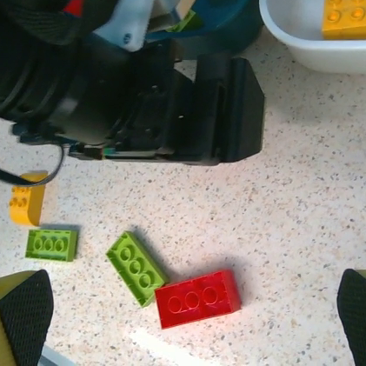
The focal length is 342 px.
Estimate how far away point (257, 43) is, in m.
0.32
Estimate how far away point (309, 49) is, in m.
0.23
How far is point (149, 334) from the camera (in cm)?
29.9
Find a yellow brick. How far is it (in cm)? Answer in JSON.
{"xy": [26, 202], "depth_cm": 38.2}
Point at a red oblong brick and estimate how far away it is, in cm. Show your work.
Pixel: (197, 298)
Edge pixels: (157, 308), (238, 288)
Size in pixels = sqrt((238 - 157)**2 + (308 - 288)**2) = 83 px
Real size ~ 6.8 cm
Depth = focal length * real size / size in pixels = 342 * 6.8 / 83 = 28.0 cm
